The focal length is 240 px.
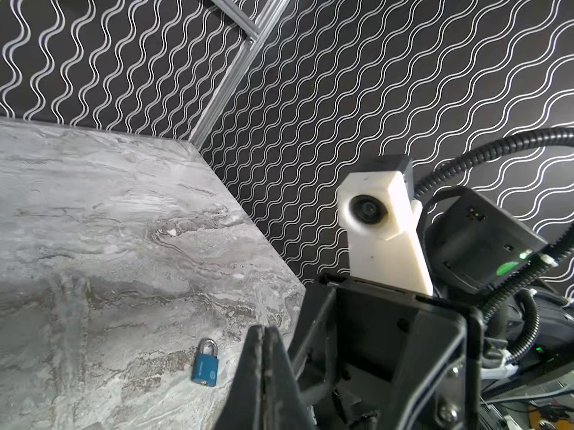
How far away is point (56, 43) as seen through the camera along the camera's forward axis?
1.317ft

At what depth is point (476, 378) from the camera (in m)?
0.133

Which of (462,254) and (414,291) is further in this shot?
(462,254)

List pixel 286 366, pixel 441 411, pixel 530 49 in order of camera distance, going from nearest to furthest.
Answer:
pixel 286 366 < pixel 441 411 < pixel 530 49

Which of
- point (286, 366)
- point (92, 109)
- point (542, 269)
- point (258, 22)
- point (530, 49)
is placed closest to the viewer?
point (286, 366)

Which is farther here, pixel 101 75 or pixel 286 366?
pixel 101 75

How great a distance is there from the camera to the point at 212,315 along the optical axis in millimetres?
453

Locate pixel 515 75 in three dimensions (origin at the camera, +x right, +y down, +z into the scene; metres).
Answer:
(0.438, -0.252, 0.491)

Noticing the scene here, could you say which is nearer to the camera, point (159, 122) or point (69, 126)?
point (69, 126)

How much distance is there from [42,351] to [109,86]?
526mm

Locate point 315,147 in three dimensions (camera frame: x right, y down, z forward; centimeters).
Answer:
(7.8, -18.5, 69.3)

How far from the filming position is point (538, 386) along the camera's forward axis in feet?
1.224

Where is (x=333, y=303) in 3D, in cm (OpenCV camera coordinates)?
(2.9, 5.3, 16.3)

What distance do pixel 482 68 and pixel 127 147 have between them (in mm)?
813

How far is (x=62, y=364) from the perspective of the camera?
0.888 feet

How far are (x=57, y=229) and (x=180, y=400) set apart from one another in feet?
0.997

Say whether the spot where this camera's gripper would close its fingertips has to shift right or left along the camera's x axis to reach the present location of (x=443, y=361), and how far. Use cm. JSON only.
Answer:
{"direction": "right", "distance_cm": 7.8}

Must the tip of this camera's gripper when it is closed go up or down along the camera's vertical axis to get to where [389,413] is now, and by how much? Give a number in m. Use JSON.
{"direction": "down", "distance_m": 0.027}

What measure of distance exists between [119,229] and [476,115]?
0.742 metres

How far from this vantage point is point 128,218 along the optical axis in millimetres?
452

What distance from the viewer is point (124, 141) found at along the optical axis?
58.1 cm

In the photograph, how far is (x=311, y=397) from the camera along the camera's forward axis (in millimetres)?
150

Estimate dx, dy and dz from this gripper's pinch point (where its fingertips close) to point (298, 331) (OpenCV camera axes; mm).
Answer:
(15, 18, 49)

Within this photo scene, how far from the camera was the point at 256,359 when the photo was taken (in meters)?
0.079

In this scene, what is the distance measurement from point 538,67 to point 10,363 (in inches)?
35.27

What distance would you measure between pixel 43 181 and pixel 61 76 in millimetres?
228

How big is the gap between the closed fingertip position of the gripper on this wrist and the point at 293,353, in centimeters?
4.5
